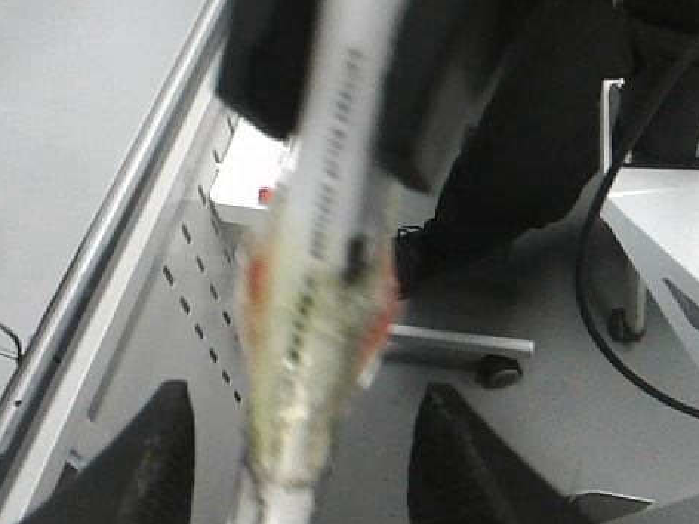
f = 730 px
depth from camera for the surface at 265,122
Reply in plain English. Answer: Looks like 0.098 metres.
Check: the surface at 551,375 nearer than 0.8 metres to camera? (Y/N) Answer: N
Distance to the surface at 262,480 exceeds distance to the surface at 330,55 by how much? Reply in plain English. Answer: It's 0.032 metres farther away.
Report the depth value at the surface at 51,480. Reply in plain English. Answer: 0.400 metres.
